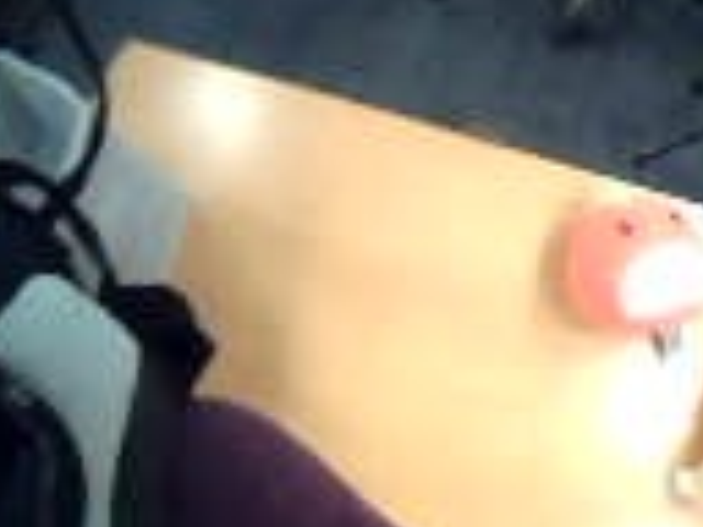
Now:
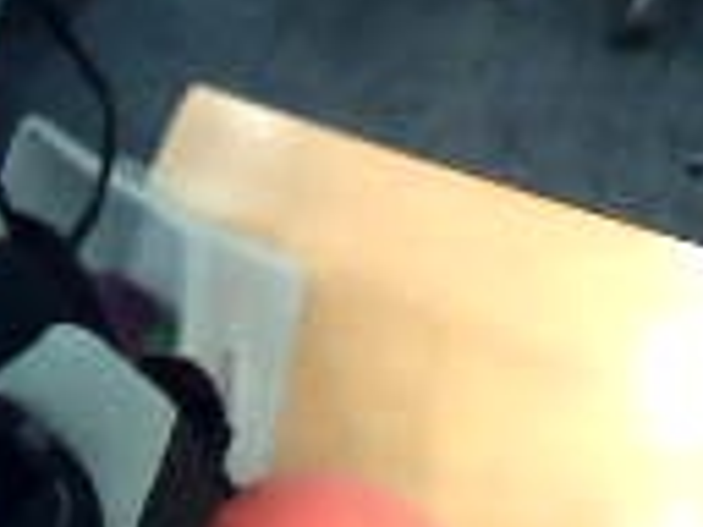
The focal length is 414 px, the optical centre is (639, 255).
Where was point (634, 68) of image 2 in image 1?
[577, 63]
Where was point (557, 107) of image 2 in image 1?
[499, 101]
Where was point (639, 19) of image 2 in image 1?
[579, 12]
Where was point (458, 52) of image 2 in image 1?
[403, 51]
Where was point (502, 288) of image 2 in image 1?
[378, 208]
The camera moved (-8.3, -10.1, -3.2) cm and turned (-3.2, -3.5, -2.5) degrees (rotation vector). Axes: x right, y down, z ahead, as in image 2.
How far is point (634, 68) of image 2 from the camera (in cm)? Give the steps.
In image 1: (577, 63)
Lens distortion: too large to triangulate
Estimated depth ≈ 133.5 cm
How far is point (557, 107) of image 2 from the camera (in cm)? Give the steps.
In image 1: (499, 101)
Lens distortion: too large to triangulate
Estimated depth ≈ 122.2 cm
